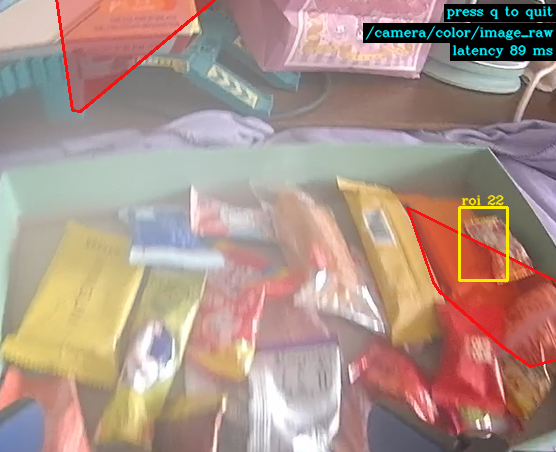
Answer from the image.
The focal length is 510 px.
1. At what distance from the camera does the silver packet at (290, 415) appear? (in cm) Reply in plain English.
It's roughly 24.8 cm from the lens.
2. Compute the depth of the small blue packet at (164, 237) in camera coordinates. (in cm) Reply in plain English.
I'd say 29.3 cm.
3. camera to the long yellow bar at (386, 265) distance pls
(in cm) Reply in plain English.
I'd say 32.8 cm.
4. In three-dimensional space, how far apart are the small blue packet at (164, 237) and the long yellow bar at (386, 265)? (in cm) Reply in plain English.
Close to 14.4 cm.
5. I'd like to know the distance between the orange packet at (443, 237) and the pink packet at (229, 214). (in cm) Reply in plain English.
Approximately 15.8 cm.
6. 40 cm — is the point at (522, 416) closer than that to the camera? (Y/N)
Y
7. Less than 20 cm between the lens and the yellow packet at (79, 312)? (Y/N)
N
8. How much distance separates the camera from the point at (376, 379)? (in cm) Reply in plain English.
The depth is 27.1 cm.
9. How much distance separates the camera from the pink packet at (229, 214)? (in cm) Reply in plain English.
Around 34.5 cm.
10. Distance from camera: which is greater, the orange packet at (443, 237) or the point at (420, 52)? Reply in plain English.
The farther one is the point at (420, 52).
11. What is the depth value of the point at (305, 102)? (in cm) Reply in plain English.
About 48.8 cm.
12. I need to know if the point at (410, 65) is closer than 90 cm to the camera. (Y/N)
Y
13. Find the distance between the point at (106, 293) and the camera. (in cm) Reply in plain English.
28.5 cm from the camera.
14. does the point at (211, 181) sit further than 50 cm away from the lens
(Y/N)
N
